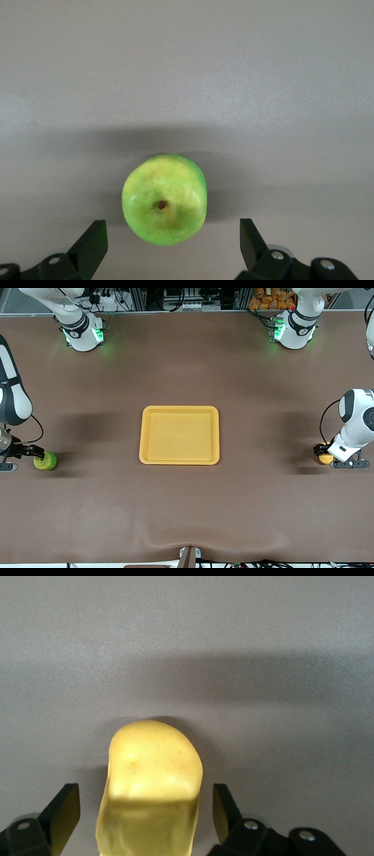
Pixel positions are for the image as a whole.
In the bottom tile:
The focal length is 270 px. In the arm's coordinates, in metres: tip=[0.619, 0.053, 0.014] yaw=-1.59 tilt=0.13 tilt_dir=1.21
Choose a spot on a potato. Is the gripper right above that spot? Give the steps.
Potato: pixel (149, 794)
Where the gripper would land: (146, 805)
Gap right in the image ≈ 0.009 m
Gap up in the image ≈ 0.020 m
Image right, in the arm's axes = (cos(yaw), sin(yaw)) = (cos(-1.59), sin(-1.59)) = (-0.019, -1.000)
Image up, in the arm's axes = (-sin(yaw), cos(yaw)) = (1.000, -0.019)
Move = gap right × image right + gap up × image up = 0.009 × (-0.019, -1.000) + 0.020 × (1.000, -0.019) = (0.020, -0.009) m
New position = tip + move = (0.619, 0.053) + (0.020, -0.009) = (0.639, 0.044) m
Distance to move = √(0.020² + (-0.009)²) = 0.022 m
Lined up (within 0.02 m)? 0.022 ≥ 0.02, so no
